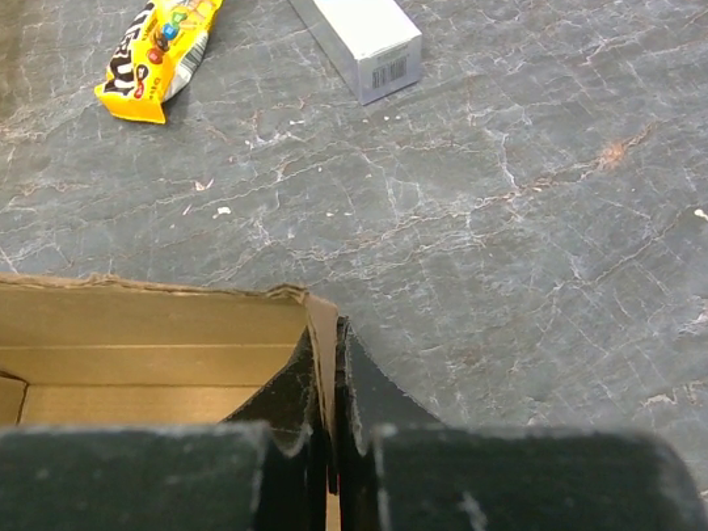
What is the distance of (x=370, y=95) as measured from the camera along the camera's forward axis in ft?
1.071

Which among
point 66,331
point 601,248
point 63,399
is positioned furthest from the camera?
point 601,248

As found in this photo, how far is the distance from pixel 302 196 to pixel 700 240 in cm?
21.8

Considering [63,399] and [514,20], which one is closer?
[63,399]

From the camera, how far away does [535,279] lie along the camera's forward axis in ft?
0.891

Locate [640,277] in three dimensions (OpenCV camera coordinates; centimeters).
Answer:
(14.8, 0.6, 26.8)

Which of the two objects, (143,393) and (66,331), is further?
(143,393)

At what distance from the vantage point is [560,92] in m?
0.325

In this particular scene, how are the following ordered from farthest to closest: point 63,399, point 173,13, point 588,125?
point 173,13, point 588,125, point 63,399

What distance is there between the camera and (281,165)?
31.7 centimetres

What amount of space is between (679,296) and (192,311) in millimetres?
237

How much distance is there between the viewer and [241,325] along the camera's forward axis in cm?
19.2

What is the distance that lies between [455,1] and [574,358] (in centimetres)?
26.3

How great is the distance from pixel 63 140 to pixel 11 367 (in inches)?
6.73

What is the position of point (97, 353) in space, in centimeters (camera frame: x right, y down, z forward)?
(-11.5, 3.9, 22.4)

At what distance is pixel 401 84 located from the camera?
0.332 metres

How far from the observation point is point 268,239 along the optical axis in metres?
0.295

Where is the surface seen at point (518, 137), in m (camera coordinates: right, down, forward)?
(0.099, -0.078, 0.312)

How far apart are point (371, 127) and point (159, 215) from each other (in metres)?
0.142

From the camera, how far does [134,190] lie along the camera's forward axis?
0.318 meters

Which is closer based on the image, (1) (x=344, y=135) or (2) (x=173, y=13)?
(1) (x=344, y=135)

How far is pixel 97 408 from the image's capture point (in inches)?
9.95

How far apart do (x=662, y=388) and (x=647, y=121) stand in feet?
0.532
